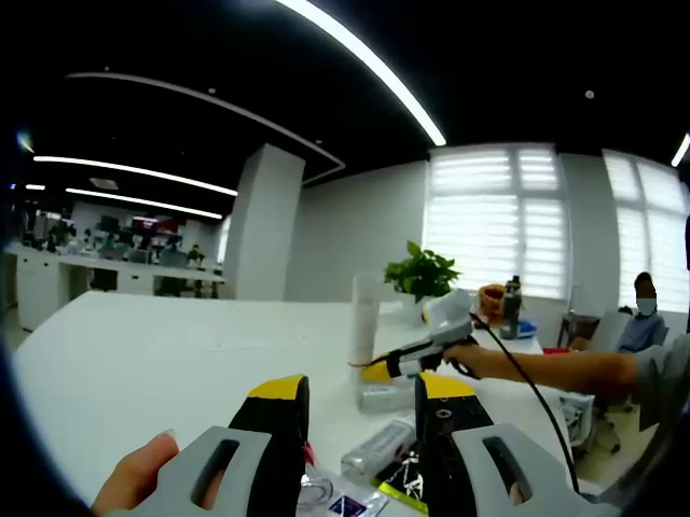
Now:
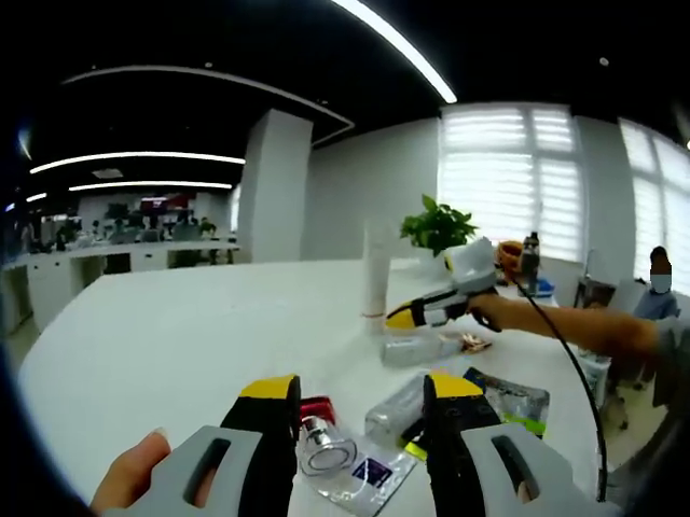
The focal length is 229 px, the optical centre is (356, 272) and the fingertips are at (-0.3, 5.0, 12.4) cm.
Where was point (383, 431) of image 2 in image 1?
[357, 473]
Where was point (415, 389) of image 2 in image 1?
[388, 436]
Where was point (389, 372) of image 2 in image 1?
[366, 418]
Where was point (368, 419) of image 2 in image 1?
[344, 462]
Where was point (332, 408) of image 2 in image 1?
[311, 451]
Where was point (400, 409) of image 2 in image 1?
[374, 454]
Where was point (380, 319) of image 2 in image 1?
[360, 368]
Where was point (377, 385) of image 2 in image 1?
[353, 431]
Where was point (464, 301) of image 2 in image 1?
[439, 351]
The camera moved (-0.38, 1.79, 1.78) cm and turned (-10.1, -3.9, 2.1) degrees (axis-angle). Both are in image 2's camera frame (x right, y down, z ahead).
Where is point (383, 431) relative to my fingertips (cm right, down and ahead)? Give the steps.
Same point in image 1: (357, 473)
Lens distortion: too large to triangulate
Depth by eye ≈ 14.2 cm
Right of the camera ≈ 2.0 cm
Down from the camera ≈ 12.0 cm
Offset = (right, down, depth) - fingertips = (2.0, 12.0, 14.2) - (-0.3, 5.0, 12.4) = (2.3, 7.0, 1.8) cm
Between the fingers? no
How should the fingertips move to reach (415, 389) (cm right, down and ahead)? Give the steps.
Same point in image 1: (388, 436)
Lens distortion: large, but it mostly cancels out here
Without the rotation = (388, 436) rotated by (10.1, 3.9, -2.1) degrees = (405, 381)
Parallax in x = 405 - 415 = -10 px
Pixels from centre = 405 - 356 = 49 px
Depth = (focal length * move right - pixels from centre * move ahead) / parallax = (229 * (-0.38) - 49 * 1.78) / (-10) = (-87.02 - 87.22) / (-10) = -174.24 / (-10) = 17.4 cm
Right of the camera ≈ 5.1 cm
Down from the camera ≈ 10.0 cm
Offset = (right, down, depth) - fingertips = (5.1, 10.0, 17.4) - (-0.3, 5.0, 12.4) = (5.4, 5.0, 5.0) cm
Between the fingers? no
